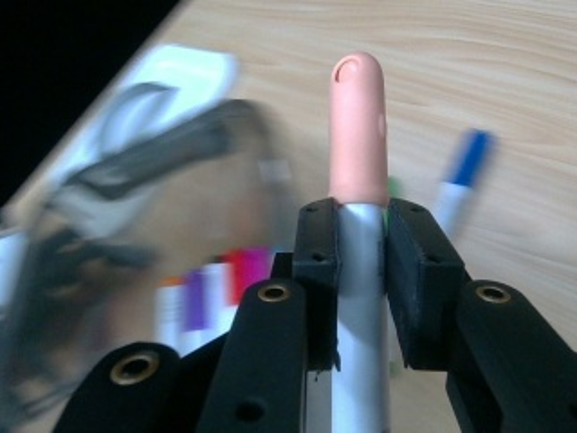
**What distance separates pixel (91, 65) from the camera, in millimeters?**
570

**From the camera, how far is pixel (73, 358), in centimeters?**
34.4

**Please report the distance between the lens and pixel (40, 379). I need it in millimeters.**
305

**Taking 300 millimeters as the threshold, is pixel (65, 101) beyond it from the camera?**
yes

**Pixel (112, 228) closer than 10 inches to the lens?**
no

